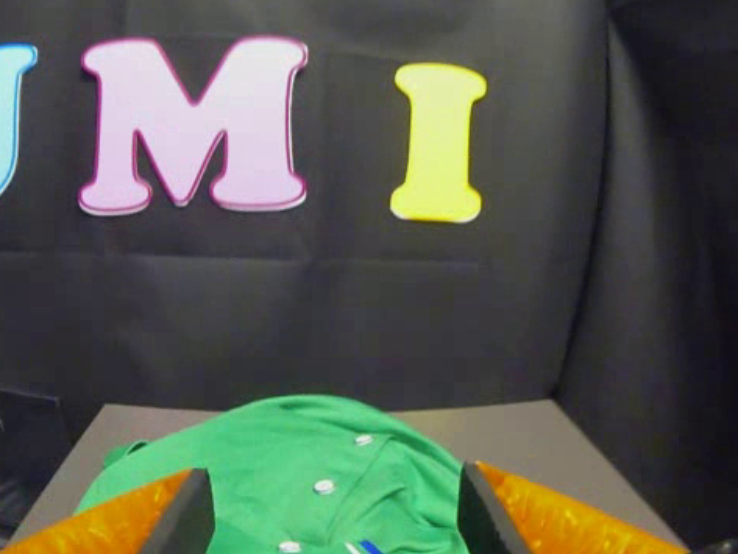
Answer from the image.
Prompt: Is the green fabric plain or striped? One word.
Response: Plain

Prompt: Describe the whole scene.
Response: A green garment with pale buttons lies on a grey table, with two orange-and-black gripper fingers in front of it. Behind the table hangs a black cloth backdrop with large colourful letters, including a pink M and a yellow I.

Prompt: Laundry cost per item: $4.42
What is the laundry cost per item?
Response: The laundry cost is $4.42 per item.

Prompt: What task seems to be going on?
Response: Handling or folding a garment

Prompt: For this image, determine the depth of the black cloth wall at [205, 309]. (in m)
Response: 0.80

